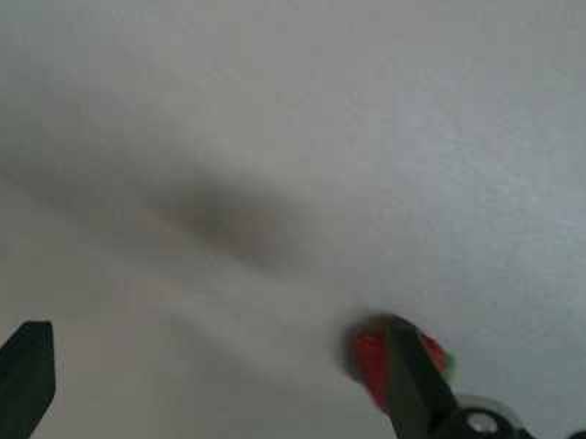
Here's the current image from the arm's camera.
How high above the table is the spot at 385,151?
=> About 0.0 centimeters
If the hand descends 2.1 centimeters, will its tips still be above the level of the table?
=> Yes
